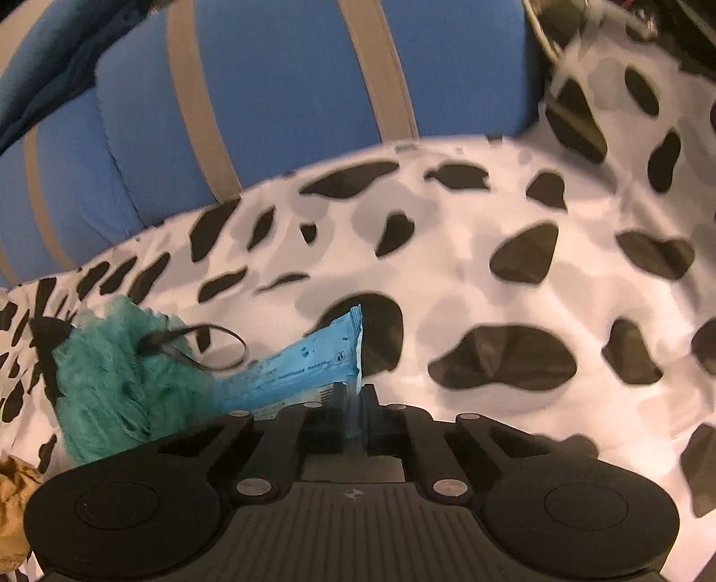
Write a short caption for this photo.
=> Gripper over a spotted cloth with household items
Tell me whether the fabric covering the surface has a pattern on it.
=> Yes, the fabric is patterned.
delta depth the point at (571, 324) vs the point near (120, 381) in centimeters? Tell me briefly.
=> by 3.9 centimetres
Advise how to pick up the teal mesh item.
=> Pinch its soft, ruffled body gently but firmly and lift slowly, so the loose mesh doesn't snag on the gripper.
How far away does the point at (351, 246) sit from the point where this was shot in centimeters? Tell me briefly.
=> I'd say 26.9 centimetres.
